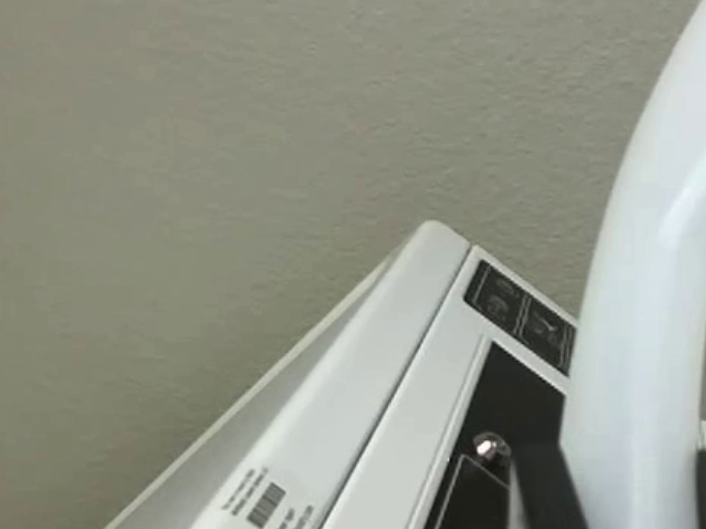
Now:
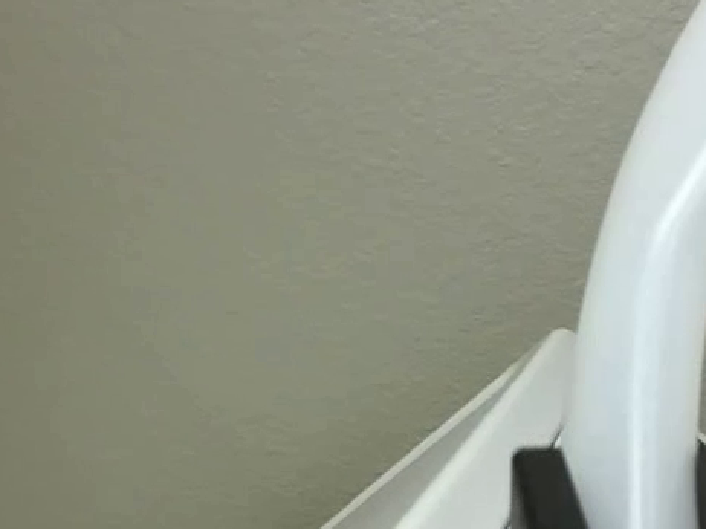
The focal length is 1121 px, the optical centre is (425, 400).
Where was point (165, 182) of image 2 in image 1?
[7, 84]
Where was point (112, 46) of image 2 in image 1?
out of view
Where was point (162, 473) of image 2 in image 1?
[36, 388]
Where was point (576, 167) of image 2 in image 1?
[436, 51]
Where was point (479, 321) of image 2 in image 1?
[348, 216]
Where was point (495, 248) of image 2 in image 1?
[359, 139]
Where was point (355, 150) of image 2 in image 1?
[206, 41]
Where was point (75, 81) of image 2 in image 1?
out of view
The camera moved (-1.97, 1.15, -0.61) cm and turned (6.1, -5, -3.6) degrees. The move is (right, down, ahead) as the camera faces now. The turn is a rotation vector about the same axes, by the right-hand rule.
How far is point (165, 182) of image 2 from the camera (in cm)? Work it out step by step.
Same point in image 1: (7, 84)
Lens distortion: small
Corrected for the turn = (7, 84) rotated by (-6.1, 5, 3.6) degrees = (140, 195)
Parallax in x = 140 - 165 = -25 px
Pixels from centre = 140 - 425 = -285 px
Depth = (focal length * move right - pixels from centre * move ahead) / parallax = (1121 * (-1.97) - (-285) * (-0.61)) / (-25) = (-2208.37 - 173.85) / (-25) = -2382.22 / (-25) = 95.3 cm
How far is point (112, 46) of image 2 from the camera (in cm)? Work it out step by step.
Same point in image 1: out of view, so can't triangulate
Depth by eye ≈ 94.1 cm
